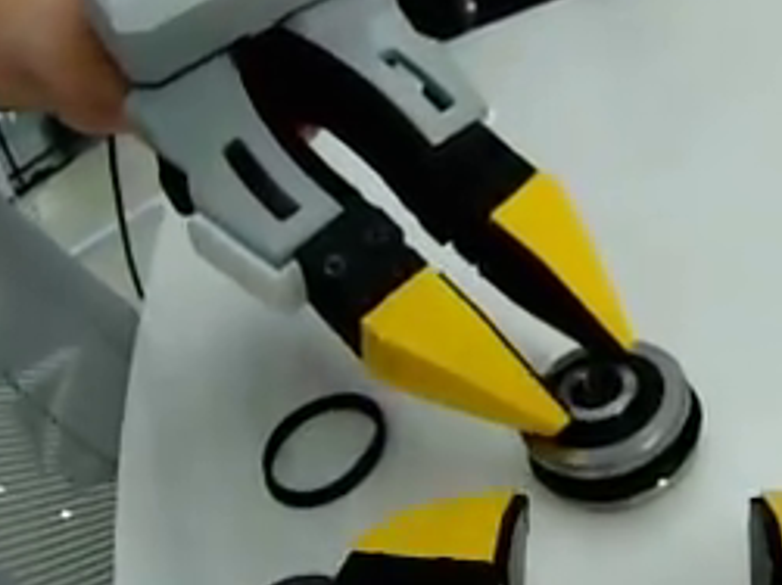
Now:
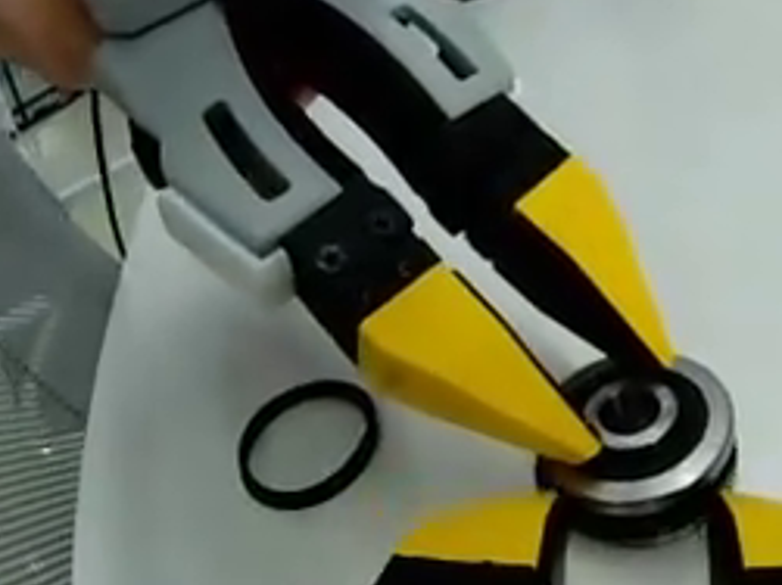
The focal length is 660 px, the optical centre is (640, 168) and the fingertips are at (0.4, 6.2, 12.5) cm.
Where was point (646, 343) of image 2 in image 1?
[609, 331]
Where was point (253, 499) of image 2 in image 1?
[277, 500]
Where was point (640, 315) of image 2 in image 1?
[603, 307]
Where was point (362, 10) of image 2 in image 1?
[354, 54]
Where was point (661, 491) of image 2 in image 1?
[626, 455]
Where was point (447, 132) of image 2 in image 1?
[430, 157]
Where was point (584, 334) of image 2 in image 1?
[556, 324]
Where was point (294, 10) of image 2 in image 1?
[295, 57]
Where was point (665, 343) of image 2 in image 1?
[625, 330]
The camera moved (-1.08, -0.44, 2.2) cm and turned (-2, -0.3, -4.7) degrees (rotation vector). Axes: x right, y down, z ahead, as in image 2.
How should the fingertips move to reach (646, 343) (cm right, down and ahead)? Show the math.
In image 1: (609, 331)
Lens distortion: small
With the camera's turn undone = (609, 331) rotated by (2, 0.3, 4.7) degrees = (600, 304)
Parallax in x = 600 - 646 = -46 px
Pixels from centre = 600 - 640 = -40 px
Depth = (focal length * move right - pixels from centre * move ahead) / parallax = (660 * (-1.08) - (-40) * 2.2) / (-46) = (-712.8 - (-88)) / (-46) = -624.8 / (-46) = 13.6 cm
Right of the camera = (x - centre x) * depth / focal length = (646 - 640) * 13.6 / 660 = 0.1 cm
Down from the camera = (y - centre y) * depth / focal length = (343 - 168) * 13.6 / 660 = 3.6 cm
Offset = (right, down, depth) - fingertips = (0.1, 3.6, 13.6) - (0.4, 6.2, 12.5) = (-0.3, -2.6, 1.1) cm
Between the fingers? no
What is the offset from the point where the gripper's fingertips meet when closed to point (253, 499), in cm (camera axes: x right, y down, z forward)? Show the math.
In image 1: (277, 500)
Lens distortion: too large to triangulate
Depth by eye ~ 13.4 cm
Right of the camera ~ -10.0 cm
Down from the camera ~ 8.6 cm
Offset = (right, down, depth) - fingertips = (-10.0, 8.6, 13.4) - (0.4, 6.2, 12.5) = (-10.4, 2.4, 0.9) cm
Between the fingers? no
